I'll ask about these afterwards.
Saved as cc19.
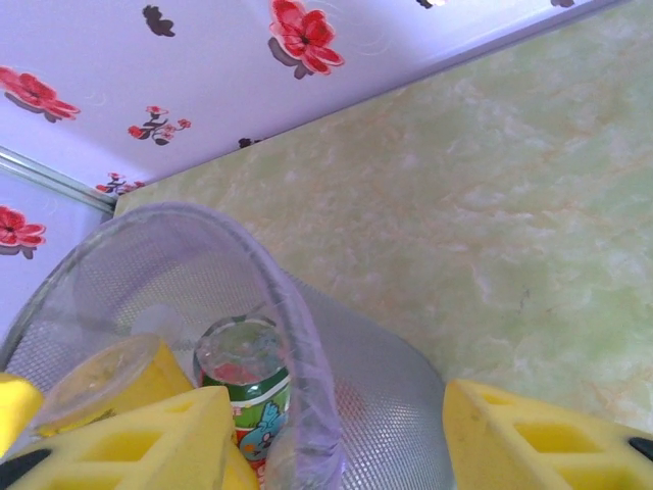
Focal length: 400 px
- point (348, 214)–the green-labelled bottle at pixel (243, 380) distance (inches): 12.2
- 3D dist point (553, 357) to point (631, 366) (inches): 2.1
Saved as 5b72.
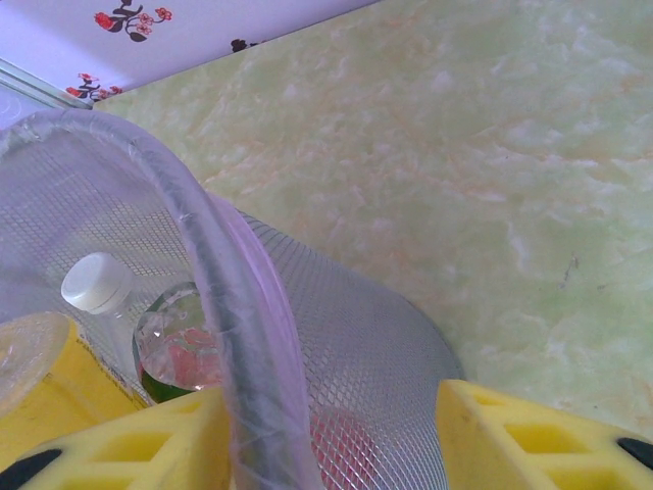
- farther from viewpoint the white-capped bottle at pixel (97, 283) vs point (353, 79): point (353, 79)
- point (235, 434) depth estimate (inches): 2.8
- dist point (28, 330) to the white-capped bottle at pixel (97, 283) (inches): 3.1
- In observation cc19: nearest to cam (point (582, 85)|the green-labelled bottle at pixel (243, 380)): green-labelled bottle at pixel (243, 380)
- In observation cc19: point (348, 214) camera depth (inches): 19.8
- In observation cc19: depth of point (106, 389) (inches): 7.1
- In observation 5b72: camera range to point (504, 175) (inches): 13.0
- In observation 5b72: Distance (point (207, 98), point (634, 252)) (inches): 20.4
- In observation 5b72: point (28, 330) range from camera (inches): 5.3
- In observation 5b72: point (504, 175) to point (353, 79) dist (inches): 7.9
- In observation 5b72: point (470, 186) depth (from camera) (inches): 13.5
